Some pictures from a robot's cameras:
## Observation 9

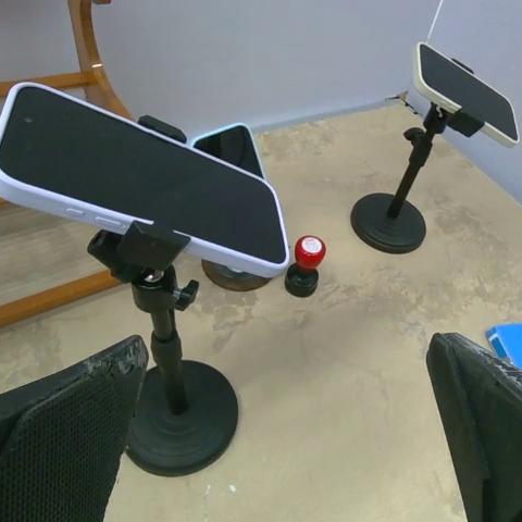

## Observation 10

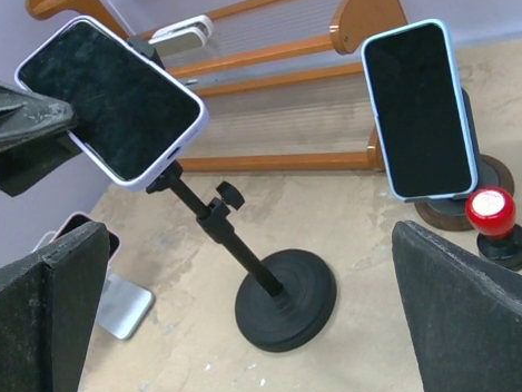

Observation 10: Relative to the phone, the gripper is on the right.
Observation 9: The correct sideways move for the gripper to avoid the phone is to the right.
